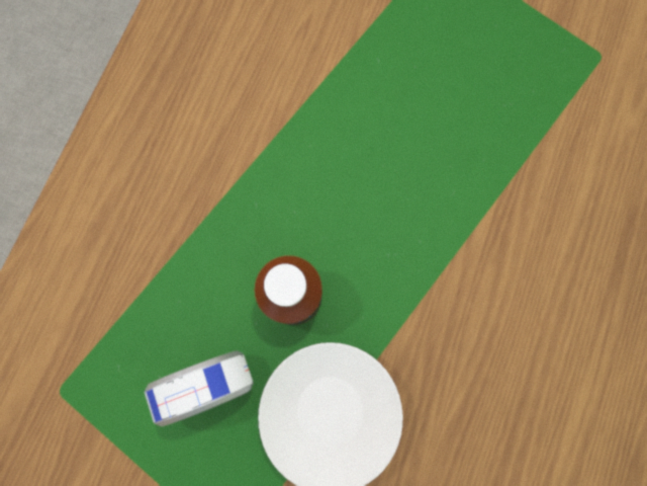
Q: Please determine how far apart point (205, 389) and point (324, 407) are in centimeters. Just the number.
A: 12.3
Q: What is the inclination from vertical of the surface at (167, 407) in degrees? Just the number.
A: 64
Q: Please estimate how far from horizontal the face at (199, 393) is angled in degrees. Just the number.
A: 12
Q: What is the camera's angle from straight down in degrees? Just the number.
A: 11
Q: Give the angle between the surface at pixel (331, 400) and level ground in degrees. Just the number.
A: 0
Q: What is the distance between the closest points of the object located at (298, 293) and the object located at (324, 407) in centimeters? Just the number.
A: 2.2
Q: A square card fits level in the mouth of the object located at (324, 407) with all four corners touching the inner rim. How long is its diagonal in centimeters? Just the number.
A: 12.1
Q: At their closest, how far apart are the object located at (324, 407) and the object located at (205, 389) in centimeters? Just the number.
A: 1.1
